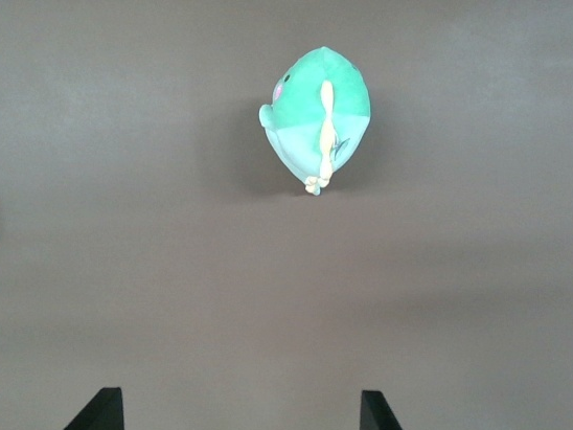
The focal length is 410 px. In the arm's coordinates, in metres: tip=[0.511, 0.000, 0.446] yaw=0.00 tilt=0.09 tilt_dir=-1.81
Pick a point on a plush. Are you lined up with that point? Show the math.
Plush: pixel (315, 120)
Where the gripper would land: (268, 230)
Error right in the image ≈ 0.051 m
Error up in the image ≈ 0.136 m
Image right, in the arm's axes = (cos(yaw), sin(yaw)) = (cos(0.00), sin(0.00)) = (1.000, 0.000)
Image up, in the arm's axes = (-sin(yaw), cos(yaw)) = (0.000, 1.000)
Move = error right × image right + error up × image up = 0.051 × (1.000, 0.000) + 0.136 × (0.000, 1.000) = (0.051, 0.136) m
Goal = tip + move = (0.511, 0.000) + (0.051, 0.136) = (0.562, 0.136) m
Distance to move = √(0.051² + 0.136²) = 0.145 m
Lined up (within 0.02 m)? 0.145 ≥ 0.02, so no
